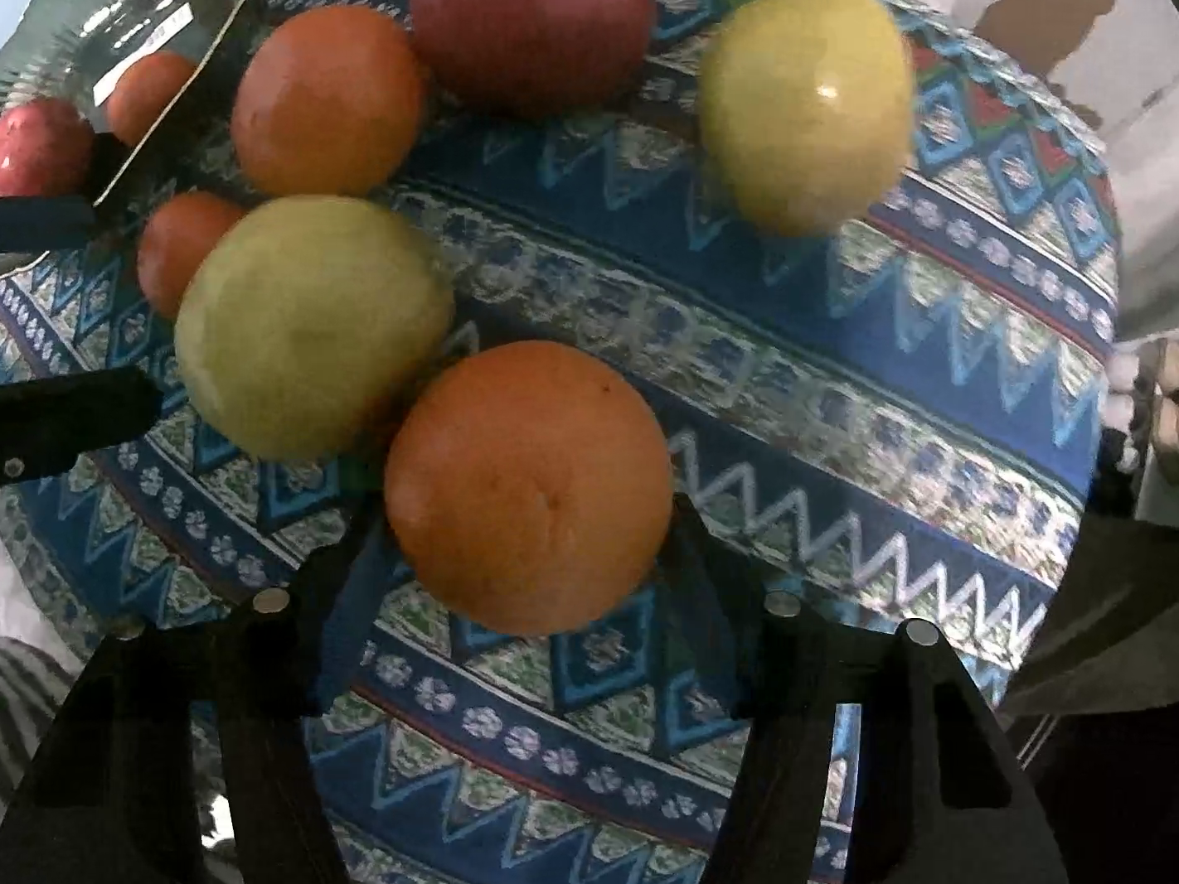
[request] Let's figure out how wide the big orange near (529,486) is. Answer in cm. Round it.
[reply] Somewhere near 6 cm.
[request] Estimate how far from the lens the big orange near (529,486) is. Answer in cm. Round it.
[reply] It's 9 cm away.
